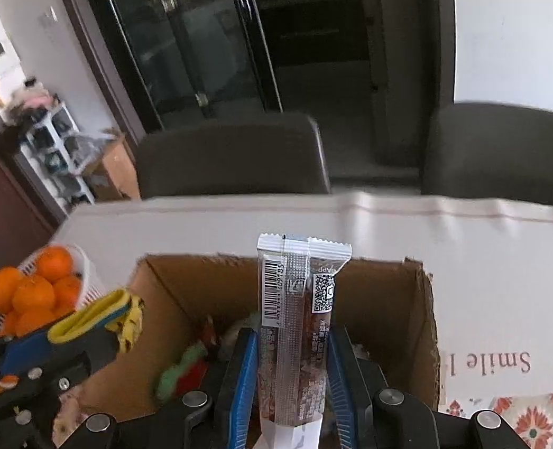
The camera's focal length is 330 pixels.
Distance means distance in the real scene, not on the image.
The distance of pixel column 485, row 200 from pixel column 69, row 59 is about 1.82 meters.
distance from pixel column 442, row 77 to pixel column 230, row 112 is roughly 0.96 meters
Of pixel column 52, row 145 and pixel column 442, row 77, the camera is farther from pixel column 52, row 145.
The camera sees pixel column 356, row 99 at a depth of 2.31 meters.
Looking at pixel column 230, row 112 and pixel column 485, row 200, the one further back is pixel column 230, row 112.
Of pixel column 93, row 314 and pixel column 69, row 59, nearest the camera position is pixel column 93, row 314.
In the real scene, pixel column 93, row 314 and pixel column 52, row 145 are separated by 1.80 meters, point to point.
